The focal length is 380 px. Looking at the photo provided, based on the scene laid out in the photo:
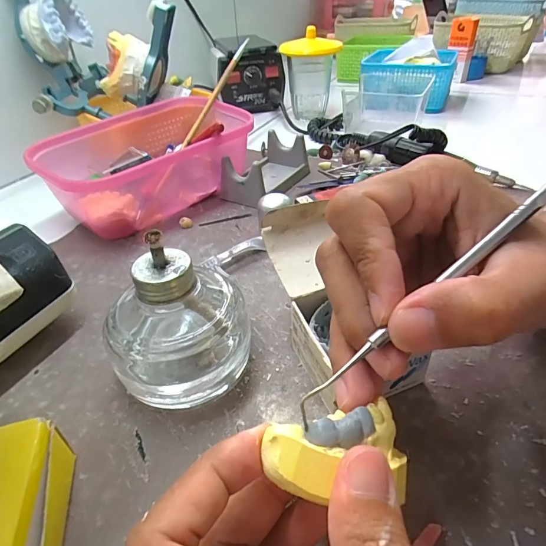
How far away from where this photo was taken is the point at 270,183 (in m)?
0.401

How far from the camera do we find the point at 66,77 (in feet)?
1.412

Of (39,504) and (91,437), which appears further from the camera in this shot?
(91,437)

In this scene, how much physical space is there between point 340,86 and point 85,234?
0.611 metres

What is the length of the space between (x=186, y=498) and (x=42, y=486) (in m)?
0.080

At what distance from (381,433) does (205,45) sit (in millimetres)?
744

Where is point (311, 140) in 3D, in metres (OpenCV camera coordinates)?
(0.050, -0.176, 0.506)

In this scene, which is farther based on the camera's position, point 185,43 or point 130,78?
point 185,43

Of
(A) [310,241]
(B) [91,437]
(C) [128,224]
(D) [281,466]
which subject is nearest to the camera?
(D) [281,466]

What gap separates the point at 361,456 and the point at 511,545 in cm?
9.4

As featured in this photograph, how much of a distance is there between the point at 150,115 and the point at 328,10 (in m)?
0.900

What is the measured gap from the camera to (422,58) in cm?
57.8

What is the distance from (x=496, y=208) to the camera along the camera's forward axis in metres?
0.140

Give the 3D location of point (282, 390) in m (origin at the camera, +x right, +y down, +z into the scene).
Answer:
(0.005, 0.063, 0.203)

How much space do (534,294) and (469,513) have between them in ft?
0.324

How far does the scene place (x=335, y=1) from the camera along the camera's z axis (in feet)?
3.401

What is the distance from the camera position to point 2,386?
8.45 inches

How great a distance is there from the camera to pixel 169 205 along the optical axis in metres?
0.366

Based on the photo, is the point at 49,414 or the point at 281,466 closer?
the point at 281,466

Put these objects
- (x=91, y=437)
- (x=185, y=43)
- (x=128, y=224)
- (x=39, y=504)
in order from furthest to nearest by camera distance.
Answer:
1. (x=185, y=43)
2. (x=128, y=224)
3. (x=91, y=437)
4. (x=39, y=504)

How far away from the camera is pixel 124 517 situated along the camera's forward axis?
0.159 meters

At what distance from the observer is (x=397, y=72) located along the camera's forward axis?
21.81 inches

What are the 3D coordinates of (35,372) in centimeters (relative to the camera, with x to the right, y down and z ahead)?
(-13.8, 5.8, 22.1)
